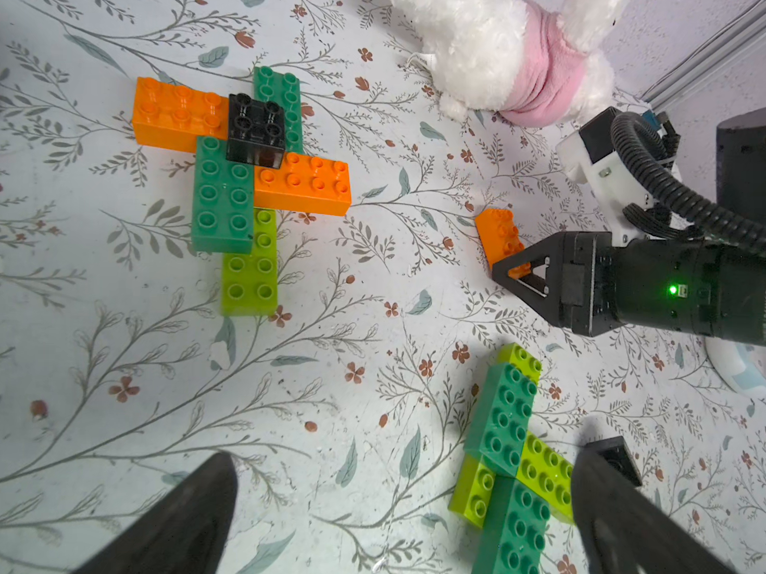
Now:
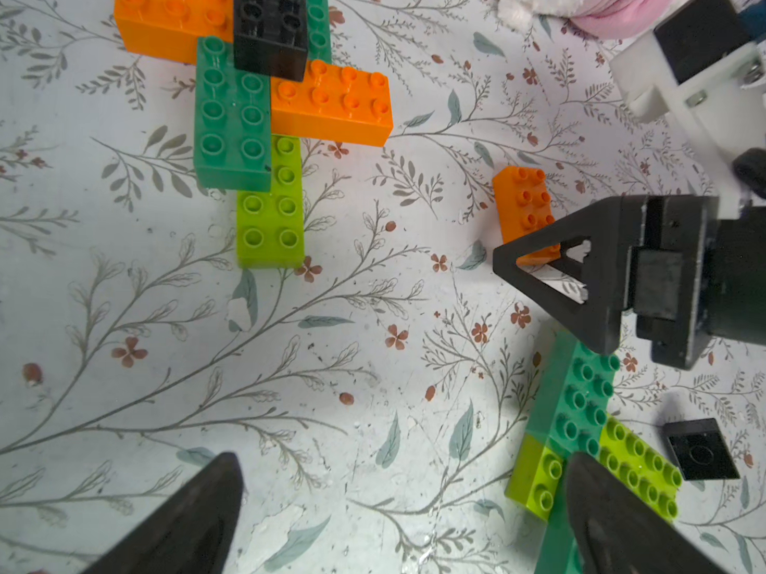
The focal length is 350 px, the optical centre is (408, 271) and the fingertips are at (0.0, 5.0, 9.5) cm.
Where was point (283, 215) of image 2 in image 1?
[261, 272]
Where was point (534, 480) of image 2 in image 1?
[470, 492]
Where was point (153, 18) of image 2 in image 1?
[163, 123]
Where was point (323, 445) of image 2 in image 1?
[290, 467]
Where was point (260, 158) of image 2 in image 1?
[244, 229]
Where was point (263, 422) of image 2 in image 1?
[237, 448]
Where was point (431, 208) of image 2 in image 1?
[385, 264]
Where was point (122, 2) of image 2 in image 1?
[139, 112]
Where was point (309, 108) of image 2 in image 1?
[284, 189]
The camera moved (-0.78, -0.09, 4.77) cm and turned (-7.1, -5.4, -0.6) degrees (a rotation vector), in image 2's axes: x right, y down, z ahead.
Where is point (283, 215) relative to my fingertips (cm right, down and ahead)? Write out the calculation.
Same point in image 1: (261, 272)
Lens distortion: small
With the camera's turn undone = (261, 272) rotated by (7.1, 5.4, 0.6) degrees = (298, 228)
Disparity in x = 298 − 283 = 15 px
Pixels from centre = 298 − 408 = -110 px
Depth = (focal length × move right − pixels from centre × move ahead) / disparity = (350 × (-0.78) − (-110) × 4.77) / 15 = (-273 − (-524.7)) / 15 = 251.7 / 15 = 16.8 cm
Right of the camera ≈ -6.0 cm
Down from the camera ≈ -2.5 cm
From the fingertips = (right, down, depth) − fingertips = (-6.0, -2.5, 16.8) − (0.0, 5.0, 9.5) = (-6.0, -7.5, 7.3) cm
Would closing now pinch that exact spot? no
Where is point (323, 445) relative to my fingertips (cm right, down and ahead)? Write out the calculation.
Same point in image 1: (290, 467)
Lens distortion: small
With the camera's turn undone = (290, 467) rotated by (7.1, 5.4, 0.6) degrees = (330, 408)
Disparity in y = 408 − 445 = -37 px
Pixels from centre = 408 − 271 = 137 px
Depth = (focal length × move down − pixels from centre × move ahead) / disparity = (350 × (-0.09) − 137 × 4.77) / (-37) = (-31.5 − 653.49) / (-37) = -684.99 / (-37) = 18.5 cm
Right of the camera ≈ -4.5 cm
Down from the camera ≈ 8.6 cm
From the fingertips = (right, down, depth) − fingertips = (-4.5, 8.6, 18.5) − (0.0, 5.0, 9.5) = (-4.5, 3.6, 9.0) cm
Would closing now pinch that exact spot? no
